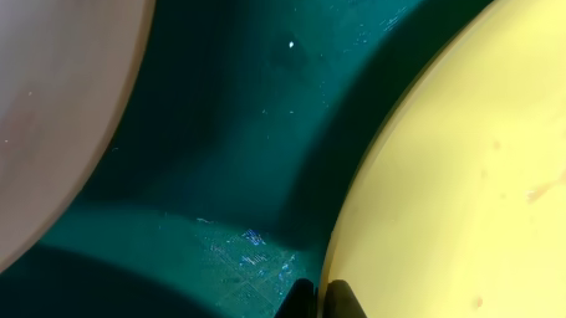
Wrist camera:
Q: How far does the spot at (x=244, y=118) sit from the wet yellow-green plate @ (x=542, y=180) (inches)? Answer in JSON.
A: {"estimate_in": 3}
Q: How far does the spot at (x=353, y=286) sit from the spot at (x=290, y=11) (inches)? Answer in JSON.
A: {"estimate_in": 3}
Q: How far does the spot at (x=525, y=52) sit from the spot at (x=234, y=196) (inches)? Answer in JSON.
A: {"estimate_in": 3}
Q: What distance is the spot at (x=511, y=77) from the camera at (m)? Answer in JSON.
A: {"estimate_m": 0.09}
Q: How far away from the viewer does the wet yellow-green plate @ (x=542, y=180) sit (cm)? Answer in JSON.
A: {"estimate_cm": 10}
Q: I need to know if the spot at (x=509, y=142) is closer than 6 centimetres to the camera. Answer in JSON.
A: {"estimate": false}
